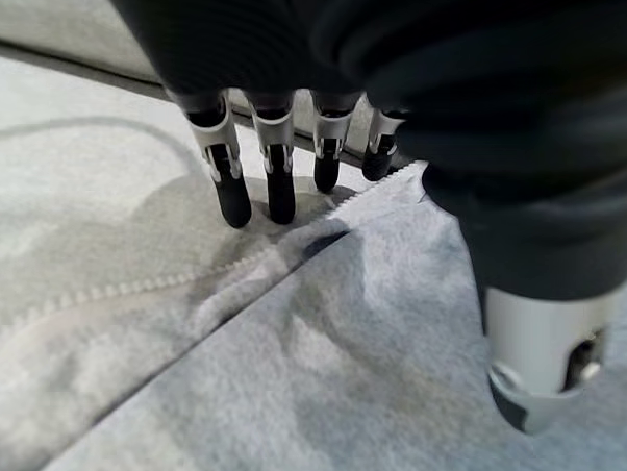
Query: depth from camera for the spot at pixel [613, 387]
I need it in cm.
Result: Roughly 11.1 centimeters.
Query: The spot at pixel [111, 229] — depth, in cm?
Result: Roughly 14.1 centimeters.
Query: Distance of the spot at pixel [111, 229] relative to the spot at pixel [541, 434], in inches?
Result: My estimate is 7.0 inches.
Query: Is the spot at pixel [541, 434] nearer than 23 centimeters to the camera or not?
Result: Yep.
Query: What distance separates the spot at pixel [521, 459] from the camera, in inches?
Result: Depth: 4.0 inches.
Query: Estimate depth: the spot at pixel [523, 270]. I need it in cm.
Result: I'd estimate 6.4 centimeters.
